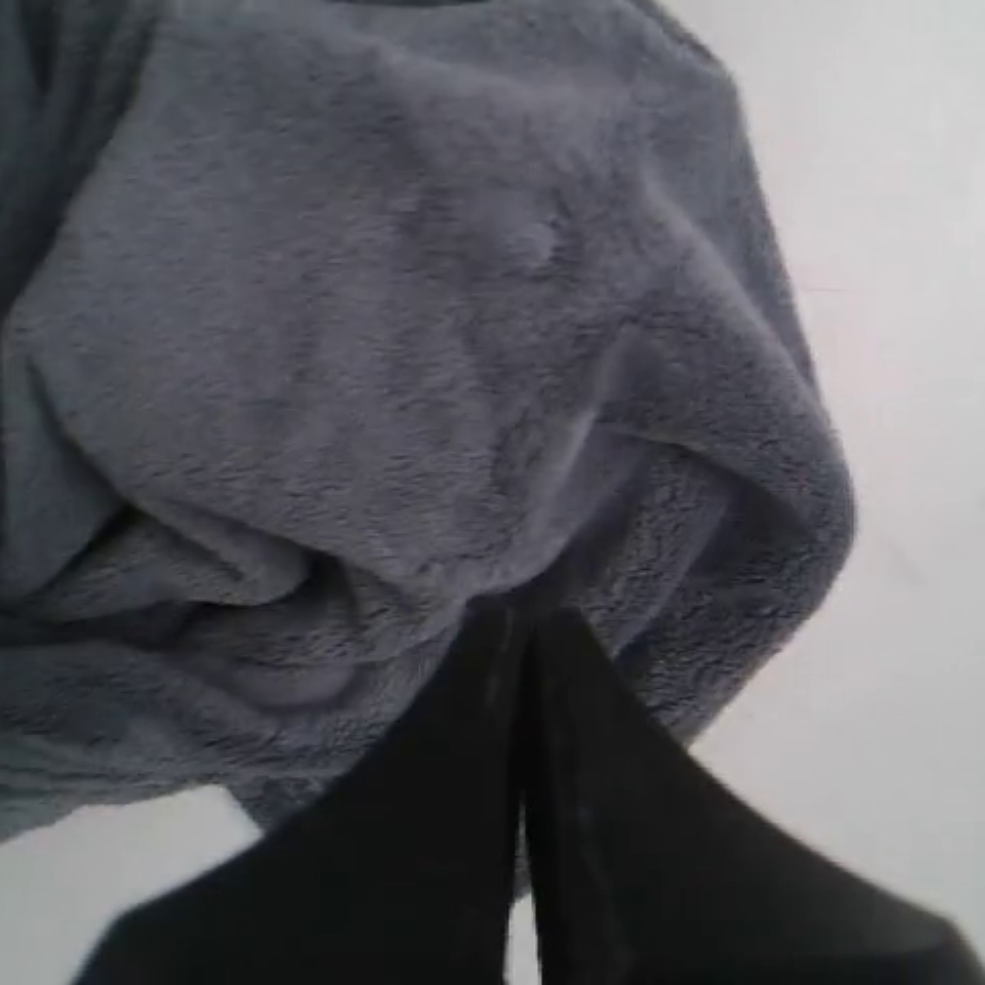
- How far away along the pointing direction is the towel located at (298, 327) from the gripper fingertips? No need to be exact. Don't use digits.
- Eight centimetres.
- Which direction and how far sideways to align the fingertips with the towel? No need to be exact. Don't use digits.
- Four centimetres left.
